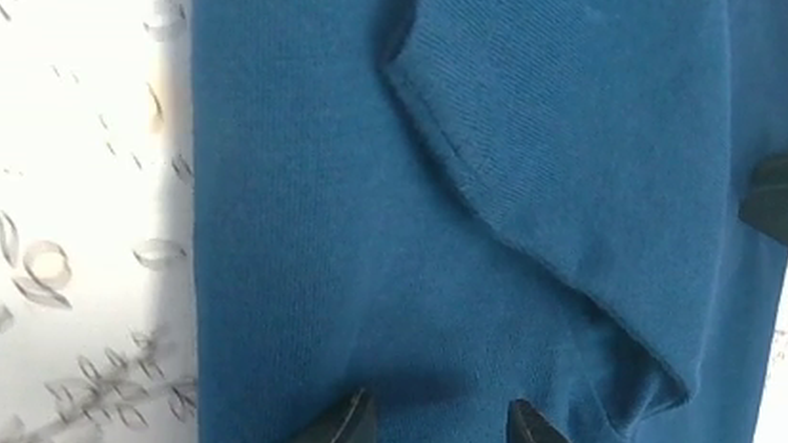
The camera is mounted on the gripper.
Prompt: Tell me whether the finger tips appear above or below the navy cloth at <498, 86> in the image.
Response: below

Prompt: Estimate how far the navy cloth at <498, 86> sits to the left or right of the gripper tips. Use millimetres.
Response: 12mm right

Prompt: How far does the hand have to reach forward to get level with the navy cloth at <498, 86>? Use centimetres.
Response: approximately 4.1cm

